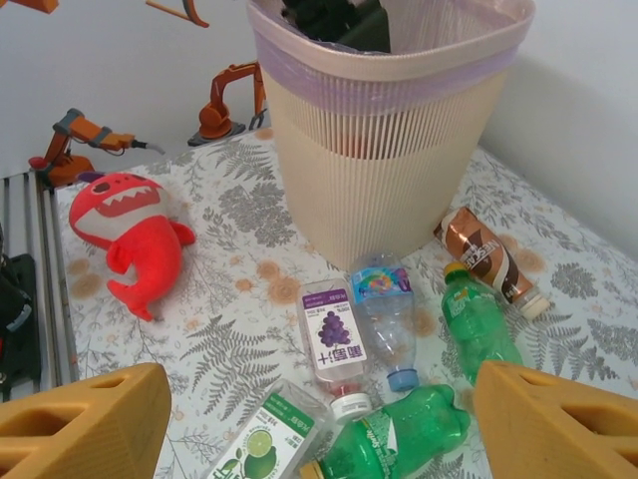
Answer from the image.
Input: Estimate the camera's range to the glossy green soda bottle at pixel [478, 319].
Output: 0.420 metres
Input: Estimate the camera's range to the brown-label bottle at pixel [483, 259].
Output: 0.489 metres
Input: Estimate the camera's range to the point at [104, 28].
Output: 0.602 metres
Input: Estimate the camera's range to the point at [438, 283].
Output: 0.521 metres
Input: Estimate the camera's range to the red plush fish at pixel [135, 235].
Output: 0.492 metres
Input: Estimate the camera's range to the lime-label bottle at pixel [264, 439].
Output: 0.357 metres
